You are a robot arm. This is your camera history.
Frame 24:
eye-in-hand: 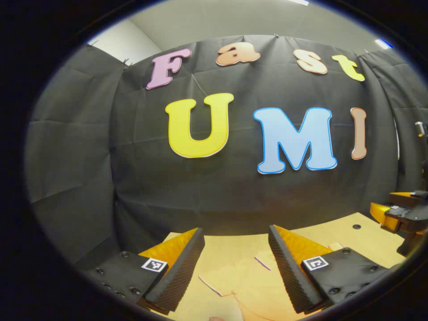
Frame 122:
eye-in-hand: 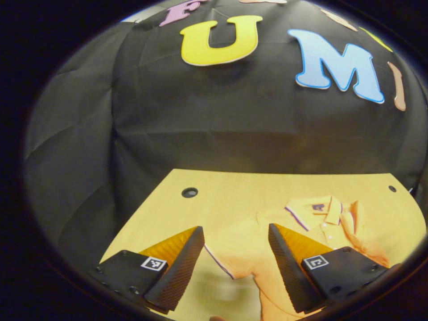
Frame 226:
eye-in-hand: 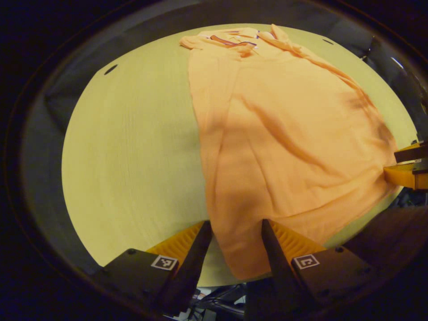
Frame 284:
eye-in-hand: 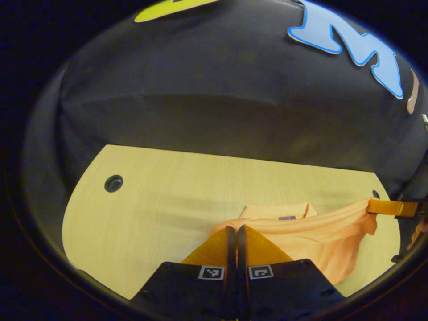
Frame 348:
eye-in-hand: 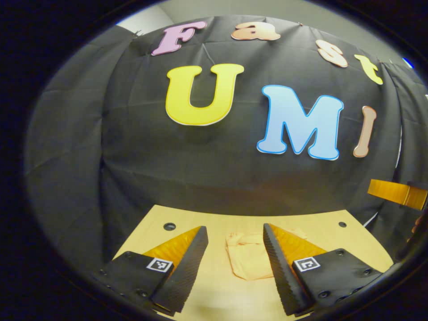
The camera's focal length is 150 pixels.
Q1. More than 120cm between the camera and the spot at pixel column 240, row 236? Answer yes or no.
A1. No

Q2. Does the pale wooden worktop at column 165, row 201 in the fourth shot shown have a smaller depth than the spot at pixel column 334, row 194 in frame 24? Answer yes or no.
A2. Yes

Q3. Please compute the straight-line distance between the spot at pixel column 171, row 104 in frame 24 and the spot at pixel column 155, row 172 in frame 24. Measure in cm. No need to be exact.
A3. 42

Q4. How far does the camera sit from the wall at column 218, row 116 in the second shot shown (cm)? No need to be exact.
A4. 49

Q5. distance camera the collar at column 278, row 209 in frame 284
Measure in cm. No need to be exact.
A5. 27

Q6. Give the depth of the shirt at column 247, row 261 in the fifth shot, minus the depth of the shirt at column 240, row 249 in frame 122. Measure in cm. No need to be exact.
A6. 17

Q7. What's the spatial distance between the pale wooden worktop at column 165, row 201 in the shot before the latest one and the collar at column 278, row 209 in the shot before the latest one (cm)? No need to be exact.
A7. 24

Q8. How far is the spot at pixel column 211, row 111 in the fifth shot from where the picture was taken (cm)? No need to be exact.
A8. 62

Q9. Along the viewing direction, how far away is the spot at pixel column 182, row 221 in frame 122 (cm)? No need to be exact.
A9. 35

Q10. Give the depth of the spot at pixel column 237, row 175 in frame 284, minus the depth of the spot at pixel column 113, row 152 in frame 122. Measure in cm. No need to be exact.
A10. -35

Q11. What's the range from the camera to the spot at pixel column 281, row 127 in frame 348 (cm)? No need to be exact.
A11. 57

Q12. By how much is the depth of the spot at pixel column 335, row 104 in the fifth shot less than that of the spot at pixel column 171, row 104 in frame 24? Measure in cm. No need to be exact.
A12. 24

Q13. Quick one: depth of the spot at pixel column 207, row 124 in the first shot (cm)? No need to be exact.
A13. 68

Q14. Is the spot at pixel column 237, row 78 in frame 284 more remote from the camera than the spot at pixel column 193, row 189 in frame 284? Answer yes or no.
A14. No

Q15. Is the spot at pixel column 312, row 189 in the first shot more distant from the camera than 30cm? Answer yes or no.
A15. Yes

